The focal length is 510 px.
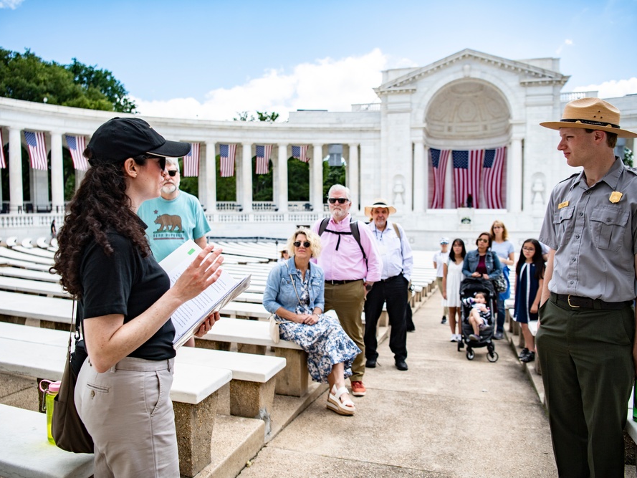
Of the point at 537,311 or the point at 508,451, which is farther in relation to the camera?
the point at 537,311

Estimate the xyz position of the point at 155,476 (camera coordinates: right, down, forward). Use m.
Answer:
(-0.72, 1.04, 2.25)

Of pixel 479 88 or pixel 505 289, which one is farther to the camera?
pixel 479 88

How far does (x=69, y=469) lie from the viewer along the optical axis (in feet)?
8.33

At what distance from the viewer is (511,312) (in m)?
9.48

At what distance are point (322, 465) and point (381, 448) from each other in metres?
0.62

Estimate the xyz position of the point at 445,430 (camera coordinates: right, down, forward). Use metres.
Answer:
(1.21, 1.82, 4.85)

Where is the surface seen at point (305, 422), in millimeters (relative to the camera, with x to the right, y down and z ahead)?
(-125, 1785, 4967)

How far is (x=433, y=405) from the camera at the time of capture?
18.2 feet

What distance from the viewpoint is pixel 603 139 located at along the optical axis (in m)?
3.13

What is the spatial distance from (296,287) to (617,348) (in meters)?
3.27

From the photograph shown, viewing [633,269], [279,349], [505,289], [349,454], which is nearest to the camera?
[633,269]

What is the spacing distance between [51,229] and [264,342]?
25.1m

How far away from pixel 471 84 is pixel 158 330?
3645 cm

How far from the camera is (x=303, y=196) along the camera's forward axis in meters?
55.1

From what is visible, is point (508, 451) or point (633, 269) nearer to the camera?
point (633, 269)

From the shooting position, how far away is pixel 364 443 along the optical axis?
4.50 meters

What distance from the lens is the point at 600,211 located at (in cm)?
308

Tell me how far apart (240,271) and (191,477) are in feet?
25.9

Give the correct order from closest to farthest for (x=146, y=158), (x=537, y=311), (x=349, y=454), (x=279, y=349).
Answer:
(x=146, y=158) < (x=349, y=454) < (x=279, y=349) < (x=537, y=311)

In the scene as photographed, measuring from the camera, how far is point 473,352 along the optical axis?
7917 millimetres

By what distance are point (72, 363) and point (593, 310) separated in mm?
2892

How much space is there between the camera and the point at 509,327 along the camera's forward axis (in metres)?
10.5
